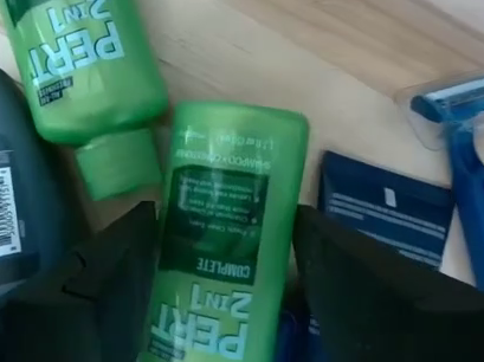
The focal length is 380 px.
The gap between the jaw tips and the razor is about 76 mm.
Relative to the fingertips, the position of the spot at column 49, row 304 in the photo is lower.
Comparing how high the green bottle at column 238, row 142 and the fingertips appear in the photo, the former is higher.
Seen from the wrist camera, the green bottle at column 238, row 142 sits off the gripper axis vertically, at 25 mm up.
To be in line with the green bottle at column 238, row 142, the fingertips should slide 2 mm to the right.
